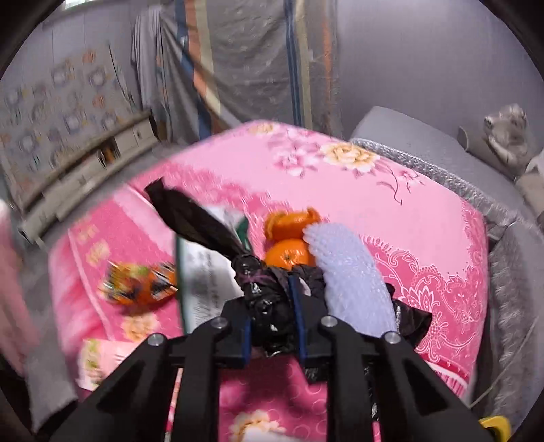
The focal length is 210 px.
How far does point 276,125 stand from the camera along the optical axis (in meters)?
0.559

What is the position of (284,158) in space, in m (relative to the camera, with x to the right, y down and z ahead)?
(0.026, -0.150, 0.412)

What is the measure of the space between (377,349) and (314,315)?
0.032 metres

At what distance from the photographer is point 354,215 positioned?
0.957 ft

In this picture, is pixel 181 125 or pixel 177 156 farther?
pixel 181 125

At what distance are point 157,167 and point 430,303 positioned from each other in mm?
580

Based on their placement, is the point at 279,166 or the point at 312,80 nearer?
the point at 279,166

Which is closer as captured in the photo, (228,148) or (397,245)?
(397,245)

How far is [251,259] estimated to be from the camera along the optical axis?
0.376 ft

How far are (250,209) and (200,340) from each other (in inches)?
10.07

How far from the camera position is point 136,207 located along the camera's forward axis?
1.107ft

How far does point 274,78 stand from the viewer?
1.111m

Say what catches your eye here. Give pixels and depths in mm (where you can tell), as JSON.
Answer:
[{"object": "pink bed", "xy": [374, 190], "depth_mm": 328}, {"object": "white-and-green carton", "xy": [204, 272], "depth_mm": 152}, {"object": "knotted black plastic bag", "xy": [268, 299], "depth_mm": 97}, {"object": "orange snack wrapper", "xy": [136, 282], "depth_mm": 186}, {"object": "paper slip", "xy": [99, 364]}]

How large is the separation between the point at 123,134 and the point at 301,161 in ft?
7.771

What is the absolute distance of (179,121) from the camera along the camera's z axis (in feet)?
5.746

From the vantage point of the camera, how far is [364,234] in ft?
0.873

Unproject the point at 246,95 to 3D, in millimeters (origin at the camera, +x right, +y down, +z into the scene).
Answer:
(-187, -994, 1289)

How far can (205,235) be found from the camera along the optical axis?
0.113m
